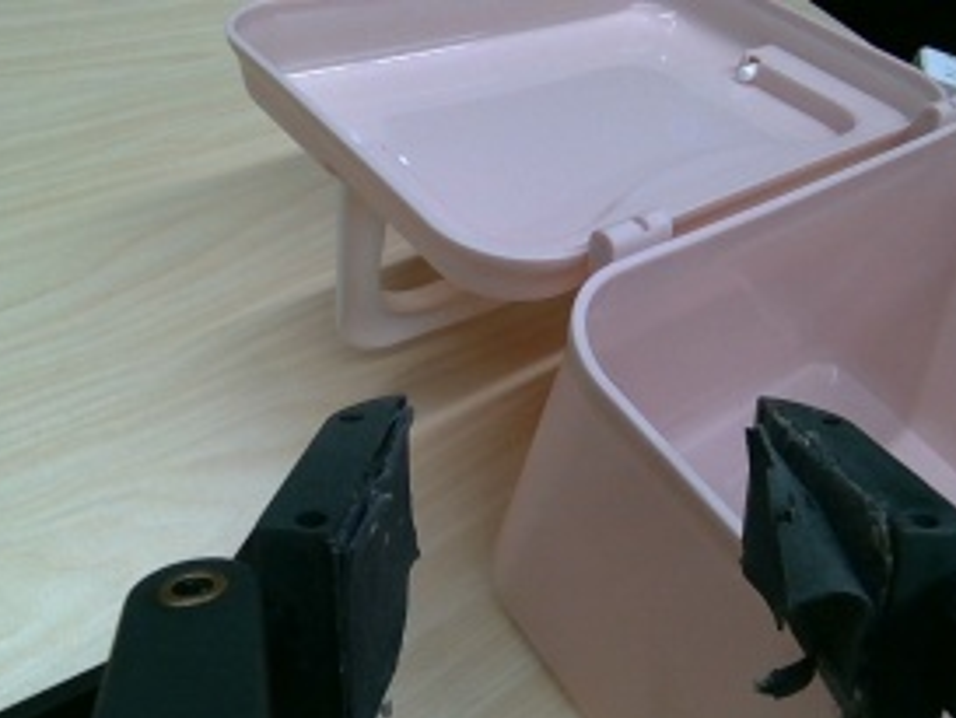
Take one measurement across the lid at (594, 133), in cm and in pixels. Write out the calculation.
Real size ≈ 19.9 cm
Endpoints: (292, 133), (912, 133)
Apparent size = 912 - 292 = 620 px
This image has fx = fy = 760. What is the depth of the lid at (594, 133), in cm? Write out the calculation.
Distance = focal length * real size / apparent size = 760 * 19.9 / 620 = 24.4 cm
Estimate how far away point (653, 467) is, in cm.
15.1
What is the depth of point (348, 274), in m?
0.249
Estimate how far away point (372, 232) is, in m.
0.237
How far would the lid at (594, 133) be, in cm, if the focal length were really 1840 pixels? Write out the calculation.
Distance = focal length * real size / apparent size = 1840 * 19.9 / 620 = 59.1 cm
